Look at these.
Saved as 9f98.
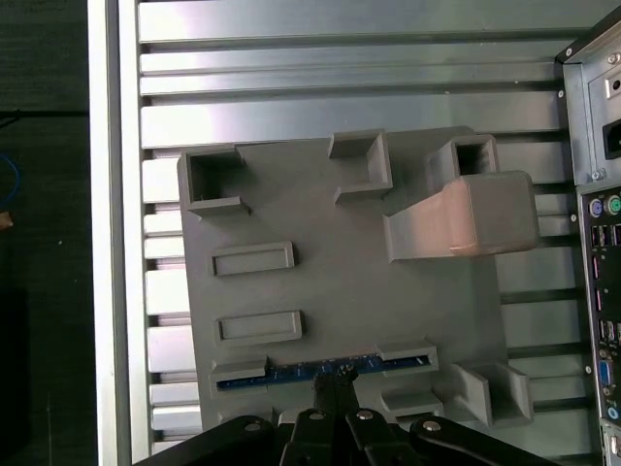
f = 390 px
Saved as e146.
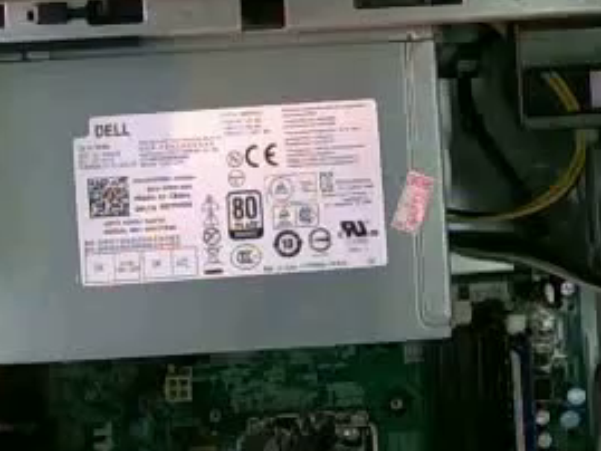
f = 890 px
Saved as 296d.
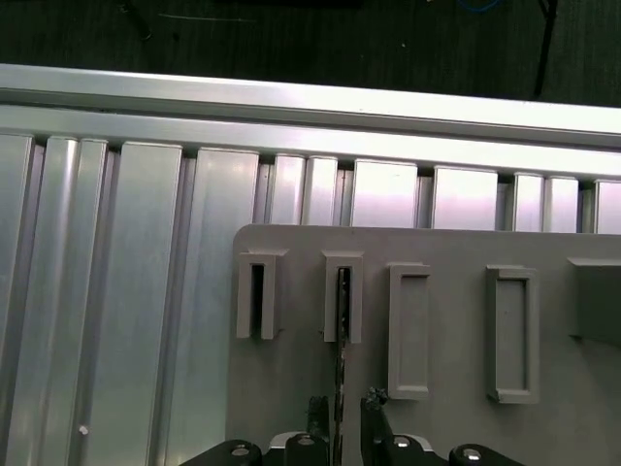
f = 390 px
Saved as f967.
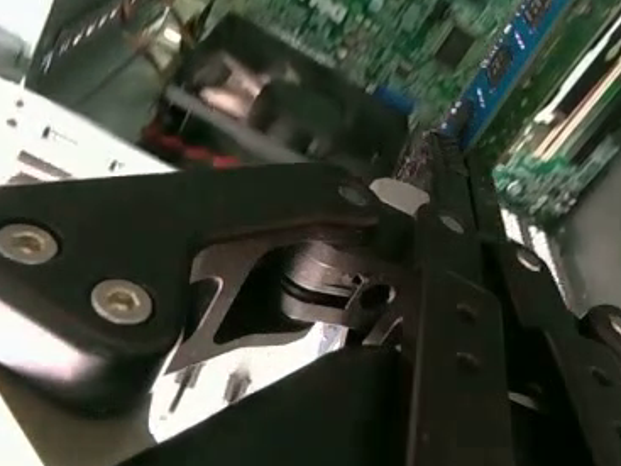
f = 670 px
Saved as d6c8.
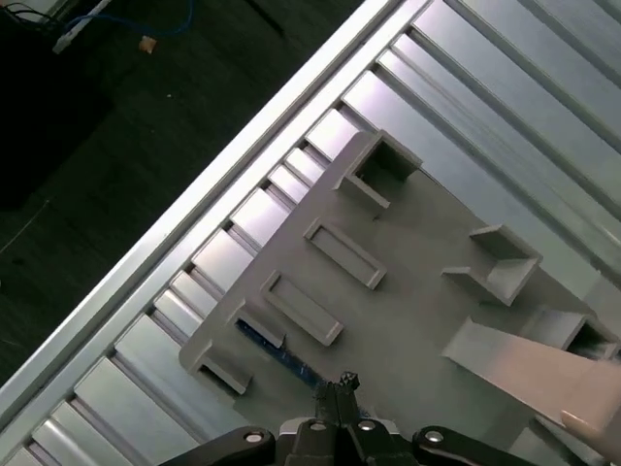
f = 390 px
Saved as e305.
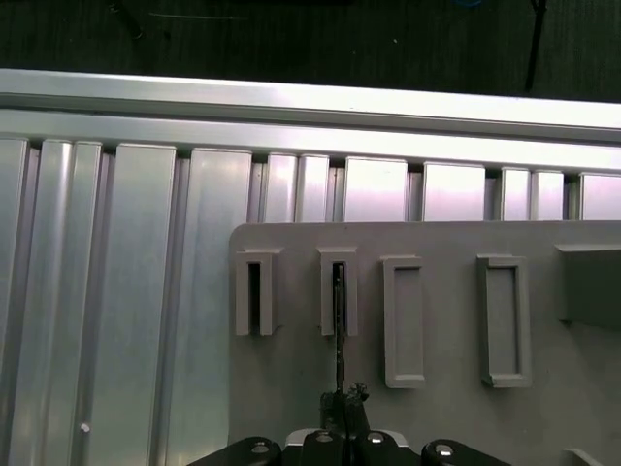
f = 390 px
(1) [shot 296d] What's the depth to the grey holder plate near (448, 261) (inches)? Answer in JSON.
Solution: {"answer_in": 7}
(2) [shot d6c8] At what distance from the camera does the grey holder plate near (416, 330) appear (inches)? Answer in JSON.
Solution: {"answer_in": 10}
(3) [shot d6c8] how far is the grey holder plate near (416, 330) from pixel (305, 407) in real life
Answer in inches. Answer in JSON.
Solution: {"answer_in": 4}
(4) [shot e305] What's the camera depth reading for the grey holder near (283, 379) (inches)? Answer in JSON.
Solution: {"answer_in": 7}
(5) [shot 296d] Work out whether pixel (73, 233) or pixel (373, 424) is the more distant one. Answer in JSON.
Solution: {"answer": "pixel (73, 233)"}
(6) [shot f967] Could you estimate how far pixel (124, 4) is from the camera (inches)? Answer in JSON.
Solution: {"answer_in": 11}
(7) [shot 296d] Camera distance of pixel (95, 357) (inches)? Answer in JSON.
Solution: {"answer_in": 7}
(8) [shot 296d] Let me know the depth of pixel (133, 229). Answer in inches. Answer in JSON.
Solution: {"answer_in": 7}
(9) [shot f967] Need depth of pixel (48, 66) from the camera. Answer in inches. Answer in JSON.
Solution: {"answer_in": 9}
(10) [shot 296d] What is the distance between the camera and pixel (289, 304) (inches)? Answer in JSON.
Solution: {"answer_in": 7}
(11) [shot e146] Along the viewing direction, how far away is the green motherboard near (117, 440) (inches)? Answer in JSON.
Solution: {"answer_in": 15}
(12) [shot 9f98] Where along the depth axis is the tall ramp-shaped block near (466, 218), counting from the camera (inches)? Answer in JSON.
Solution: {"answer_in": 5}
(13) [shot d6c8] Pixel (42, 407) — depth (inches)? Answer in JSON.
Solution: {"answer_in": 10}
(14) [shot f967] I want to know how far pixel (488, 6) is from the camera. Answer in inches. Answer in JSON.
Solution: {"answer_in": 13}
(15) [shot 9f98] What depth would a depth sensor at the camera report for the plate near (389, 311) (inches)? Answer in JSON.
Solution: {"answer_in": 11}
